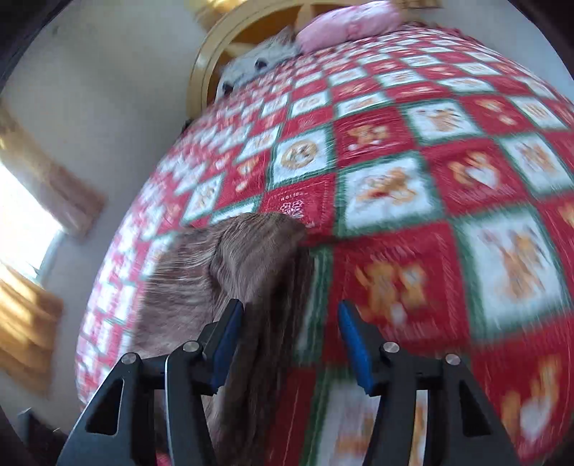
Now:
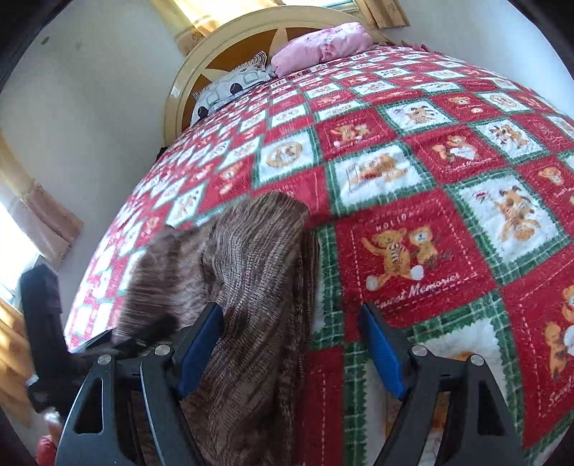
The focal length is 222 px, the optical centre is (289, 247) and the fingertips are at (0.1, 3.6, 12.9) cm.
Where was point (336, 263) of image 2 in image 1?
[327, 288]
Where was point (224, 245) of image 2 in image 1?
[226, 260]
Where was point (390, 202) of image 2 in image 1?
[391, 230]
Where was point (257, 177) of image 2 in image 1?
[271, 177]
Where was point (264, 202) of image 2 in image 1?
[265, 222]
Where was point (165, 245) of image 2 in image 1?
[182, 244]
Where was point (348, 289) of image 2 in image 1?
[333, 315]
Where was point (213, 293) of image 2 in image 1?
[219, 300]
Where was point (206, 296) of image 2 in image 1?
[212, 302]
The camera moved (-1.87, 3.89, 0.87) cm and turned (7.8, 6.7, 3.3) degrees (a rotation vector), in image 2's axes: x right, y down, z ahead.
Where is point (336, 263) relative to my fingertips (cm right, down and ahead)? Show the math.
Match in image 1: (327, 288)
Lens distortion: small
Corrected for the turn = (327, 288) rotated by (-7.8, -6.7, -3.3) degrees = (305, 318)
Disparity in y = 318 - 263 = 55 px
Pixels from centre = 318 - 247 = 71 px
Depth = (focal length * move down - pixels from centre * move ahead) / disparity = (222 * 3.89 - 71 * 0.87) / 55 = (863.58 - 61.77) / 55 = 801.81 / 55 = 14.6 cm
Right of the camera = (x - centre x) * depth / focal length = (336 - 289) * 14.6 / 222 = 3.1 cm
Down from the camera = (y - centre y) * depth / focal length = (263 - 247) * 14.6 / 222 = 1.1 cm
From the fingertips = (right, down, depth) - fingertips = (3.1, 1.1, 14.6) - (0.1, 3.6, 12.9) = (3.0, -2.5, 1.7) cm
If I closed now, would that point be between the fingertips? no
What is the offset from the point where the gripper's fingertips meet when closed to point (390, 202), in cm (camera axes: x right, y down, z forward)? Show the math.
Match in image 1: (391, 230)
Lens distortion: small
Corrected for the turn = (391, 230) rotated by (-7.8, -6.7, -3.3) degrees = (361, 256)
Disparity in y = 256 - 202 = 54 px
Pixels from centre = 256 - 247 = 9 px
Depth = (focal length * move down - pixels from centre * move ahead) / disparity = (222 * 3.89 - 9 * 0.87) / 54 = (863.58 - 7.83) / 54 = 855.75 / 54 = 15.8 cm
Right of the camera ≈ 7.9 cm
Down from the camera ≈ -3.5 cm
From the fingertips = (right, down, depth) - fingertips = (7.9, -3.5, 15.8) - (0.1, 3.6, 12.9) = (7.8, -7.1, 2.9) cm
If I closed now, would that point be between the fingertips? no
